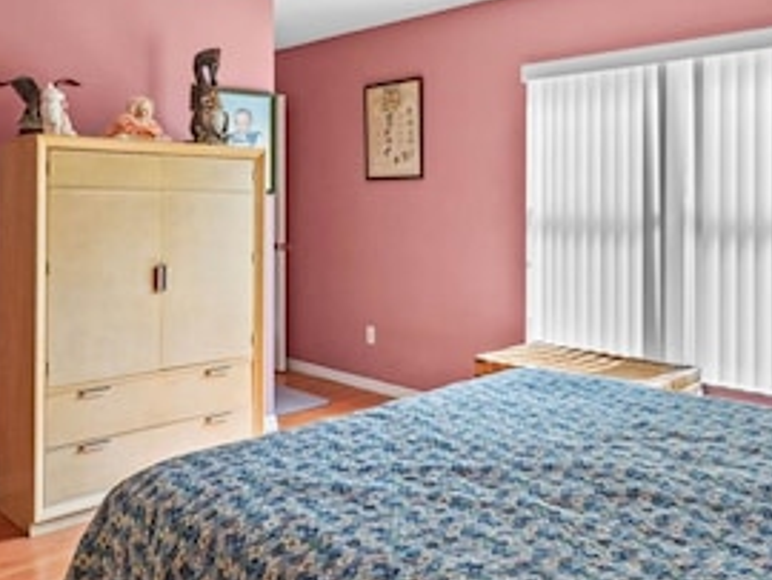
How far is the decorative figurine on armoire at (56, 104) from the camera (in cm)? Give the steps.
Edge pixels: (60, 79), (60, 135)
Real size ≈ 22.9 cm
Size in the image = 135 - 79 = 56 px
Focal length ≈ 840 px
Depth = focal length · real size / size in the image = 840 · 22.9 / 56 = 343.5 cm
